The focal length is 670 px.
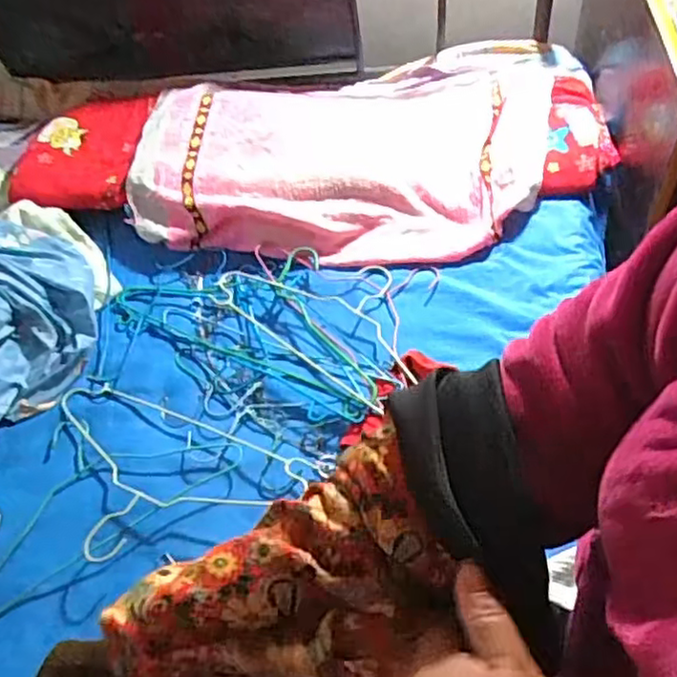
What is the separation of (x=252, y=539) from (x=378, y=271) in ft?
2.28

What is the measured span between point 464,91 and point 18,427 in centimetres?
88.1

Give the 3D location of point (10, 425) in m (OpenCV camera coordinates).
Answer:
(-0.458, 0.121, 0.994)

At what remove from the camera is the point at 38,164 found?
113.9cm

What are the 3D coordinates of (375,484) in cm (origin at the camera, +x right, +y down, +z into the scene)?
(2.2, 8.1, 37.6)

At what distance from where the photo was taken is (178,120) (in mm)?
1158

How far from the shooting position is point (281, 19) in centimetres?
116.0

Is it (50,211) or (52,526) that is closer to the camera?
(52,526)

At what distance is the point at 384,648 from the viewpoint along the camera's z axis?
0.37 m

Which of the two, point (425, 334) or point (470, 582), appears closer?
point (470, 582)

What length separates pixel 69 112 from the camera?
4.112ft

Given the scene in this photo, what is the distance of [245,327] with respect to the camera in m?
1.03

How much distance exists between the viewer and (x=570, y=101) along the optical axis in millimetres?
1066

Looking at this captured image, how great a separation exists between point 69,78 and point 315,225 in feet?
2.04

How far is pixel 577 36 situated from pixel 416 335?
2.189 feet

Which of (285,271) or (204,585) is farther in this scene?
(285,271)

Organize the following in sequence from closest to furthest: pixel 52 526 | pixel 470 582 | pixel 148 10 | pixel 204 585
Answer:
1. pixel 470 582
2. pixel 204 585
3. pixel 52 526
4. pixel 148 10

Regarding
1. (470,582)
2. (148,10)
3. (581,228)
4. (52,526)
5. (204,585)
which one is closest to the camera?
(470,582)

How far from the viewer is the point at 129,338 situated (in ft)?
3.48

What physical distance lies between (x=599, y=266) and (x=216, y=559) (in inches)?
32.29

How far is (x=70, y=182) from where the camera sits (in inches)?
44.88

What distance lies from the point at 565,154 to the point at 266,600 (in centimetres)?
88.8

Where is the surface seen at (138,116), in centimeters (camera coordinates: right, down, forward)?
(-33.5, -38.0, 116.5)
